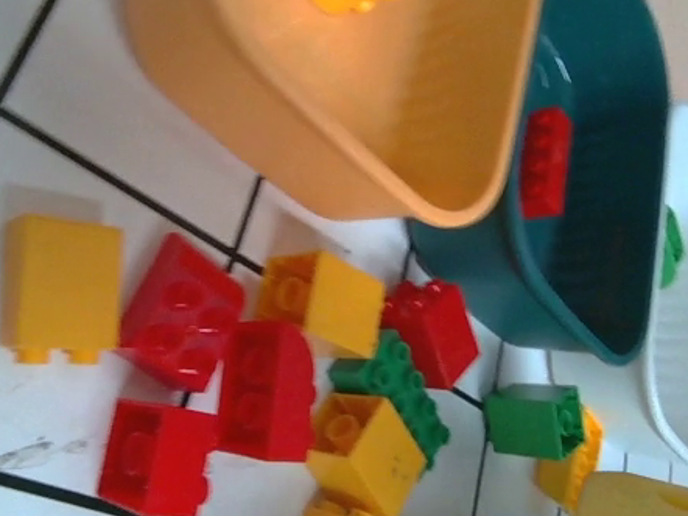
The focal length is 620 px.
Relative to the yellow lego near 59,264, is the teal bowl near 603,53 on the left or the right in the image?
right

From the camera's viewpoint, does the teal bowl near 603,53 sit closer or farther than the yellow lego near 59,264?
farther

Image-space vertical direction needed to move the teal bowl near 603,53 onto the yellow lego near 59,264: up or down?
down

